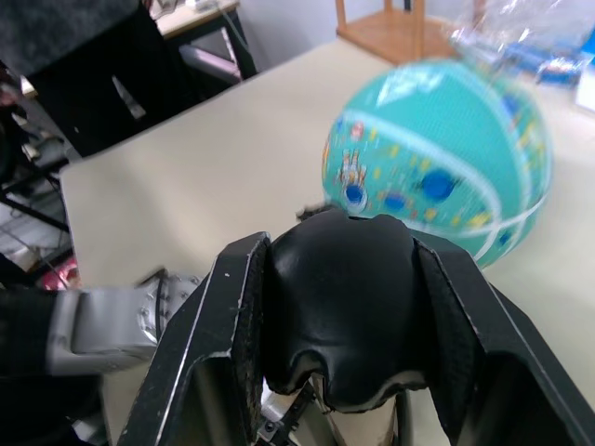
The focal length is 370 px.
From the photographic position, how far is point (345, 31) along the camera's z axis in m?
0.761

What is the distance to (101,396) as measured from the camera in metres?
0.319

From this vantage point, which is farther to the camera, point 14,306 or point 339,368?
point 14,306

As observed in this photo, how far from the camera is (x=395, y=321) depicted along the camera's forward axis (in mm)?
68

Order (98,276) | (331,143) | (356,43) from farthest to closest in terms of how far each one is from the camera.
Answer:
(356,43) → (98,276) → (331,143)

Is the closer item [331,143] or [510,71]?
[331,143]

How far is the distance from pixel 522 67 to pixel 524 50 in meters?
0.021

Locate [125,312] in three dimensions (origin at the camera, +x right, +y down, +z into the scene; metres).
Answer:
(-0.128, 0.067, 0.263)

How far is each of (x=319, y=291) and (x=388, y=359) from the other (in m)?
0.018

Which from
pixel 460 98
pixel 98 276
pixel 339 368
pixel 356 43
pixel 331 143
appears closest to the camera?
pixel 339 368

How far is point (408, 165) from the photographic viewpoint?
0.235 metres

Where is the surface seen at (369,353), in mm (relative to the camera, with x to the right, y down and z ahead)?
(12, 24, 64)

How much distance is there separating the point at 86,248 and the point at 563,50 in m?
0.674

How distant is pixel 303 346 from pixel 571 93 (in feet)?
1.778

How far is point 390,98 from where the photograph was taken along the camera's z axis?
250 mm

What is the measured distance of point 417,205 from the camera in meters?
0.239

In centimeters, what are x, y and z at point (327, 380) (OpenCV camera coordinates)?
(0.5, 2.8, 6.4)

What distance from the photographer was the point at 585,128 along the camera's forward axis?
399mm

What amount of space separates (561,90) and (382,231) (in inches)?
20.39

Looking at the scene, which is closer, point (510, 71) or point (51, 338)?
point (51, 338)

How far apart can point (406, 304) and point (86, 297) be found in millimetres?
261

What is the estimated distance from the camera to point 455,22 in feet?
1.905

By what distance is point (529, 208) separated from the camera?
0.789 feet
